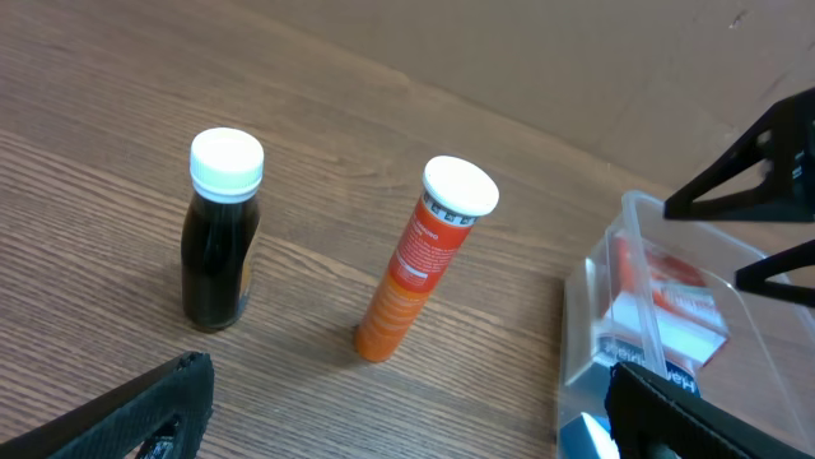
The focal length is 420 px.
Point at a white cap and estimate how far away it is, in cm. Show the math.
Position in the image: (224, 151)
Endpoints: (190, 165), (262, 165)
Span in pixels = 262 - 190 = 72 px
Physical span ~ 2.8 cm
Depth = focal length * physical span / span in pixels = 420 * 2.8 / 72 = 16.3 cm
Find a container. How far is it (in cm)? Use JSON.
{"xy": [743, 365], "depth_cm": 37.6}
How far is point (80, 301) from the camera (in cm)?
22.0
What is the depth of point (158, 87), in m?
0.371
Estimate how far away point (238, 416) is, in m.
0.208
